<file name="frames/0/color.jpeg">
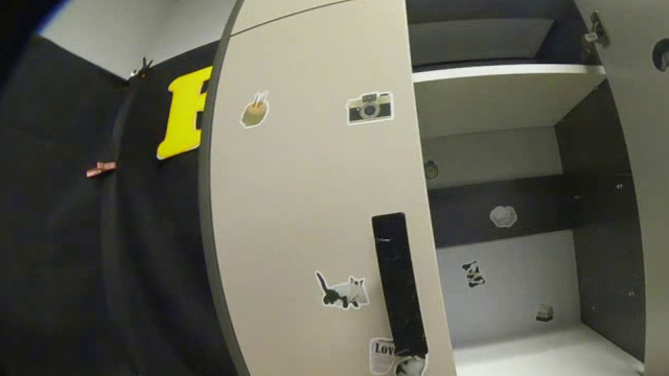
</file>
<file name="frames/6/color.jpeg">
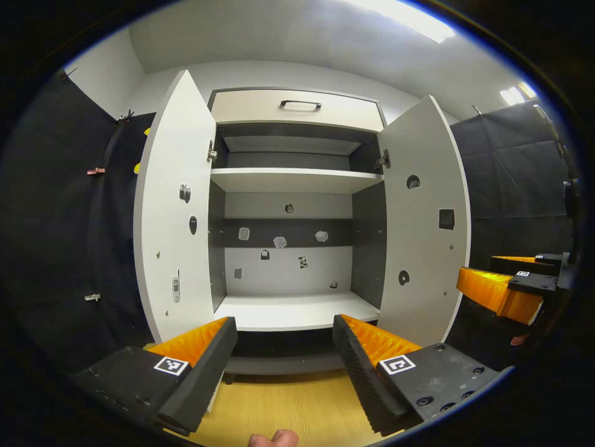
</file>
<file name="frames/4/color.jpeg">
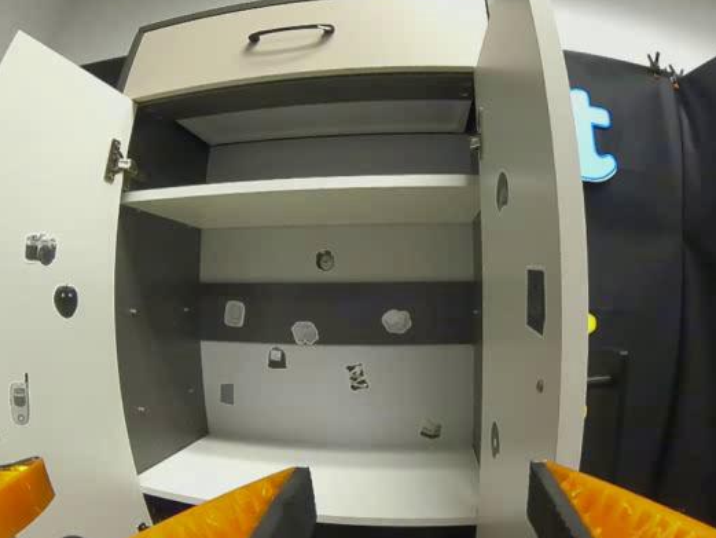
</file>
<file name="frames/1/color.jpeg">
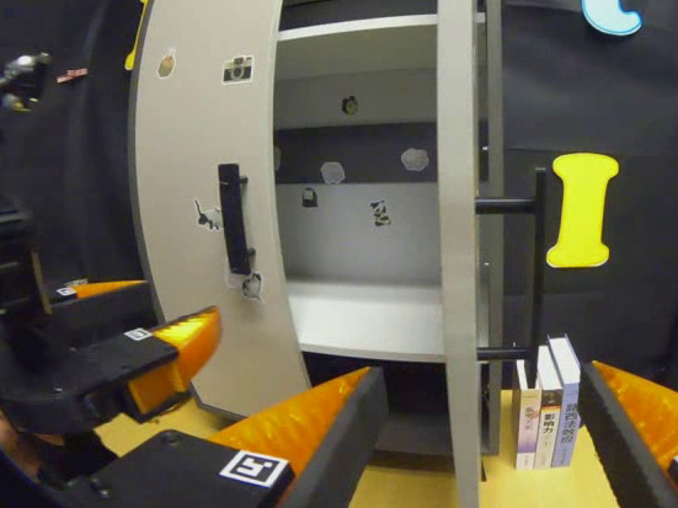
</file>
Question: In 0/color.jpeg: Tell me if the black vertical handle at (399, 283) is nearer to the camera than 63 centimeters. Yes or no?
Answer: Yes.

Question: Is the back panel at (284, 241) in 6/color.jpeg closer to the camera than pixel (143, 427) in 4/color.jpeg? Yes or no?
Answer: No.

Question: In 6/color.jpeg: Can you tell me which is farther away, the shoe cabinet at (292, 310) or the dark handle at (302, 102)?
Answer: The shoe cabinet.

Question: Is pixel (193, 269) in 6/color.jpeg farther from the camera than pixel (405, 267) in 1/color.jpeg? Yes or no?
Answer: No.

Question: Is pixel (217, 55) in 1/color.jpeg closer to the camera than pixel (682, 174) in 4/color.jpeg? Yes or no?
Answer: Yes.

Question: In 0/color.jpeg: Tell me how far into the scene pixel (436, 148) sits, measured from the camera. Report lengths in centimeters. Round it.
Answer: Approximately 66 centimeters.

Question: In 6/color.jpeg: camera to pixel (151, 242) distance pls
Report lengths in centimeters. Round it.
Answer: Approximately 19 centimeters.

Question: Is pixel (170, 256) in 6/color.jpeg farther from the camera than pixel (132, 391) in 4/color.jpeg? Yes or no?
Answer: No.

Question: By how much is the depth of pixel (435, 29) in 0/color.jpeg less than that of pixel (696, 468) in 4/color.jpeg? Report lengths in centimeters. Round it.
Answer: 18 centimeters.

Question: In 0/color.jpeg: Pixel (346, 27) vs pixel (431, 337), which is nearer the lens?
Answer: Pixel (431, 337).

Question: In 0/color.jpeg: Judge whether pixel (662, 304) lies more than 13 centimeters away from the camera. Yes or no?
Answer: Yes.

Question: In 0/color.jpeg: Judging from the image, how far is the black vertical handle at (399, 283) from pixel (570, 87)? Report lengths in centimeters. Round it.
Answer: Approximately 38 centimeters.

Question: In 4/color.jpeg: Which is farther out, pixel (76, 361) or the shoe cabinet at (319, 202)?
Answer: The shoe cabinet at (319, 202).

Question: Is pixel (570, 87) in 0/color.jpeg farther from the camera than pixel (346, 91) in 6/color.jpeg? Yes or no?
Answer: No.

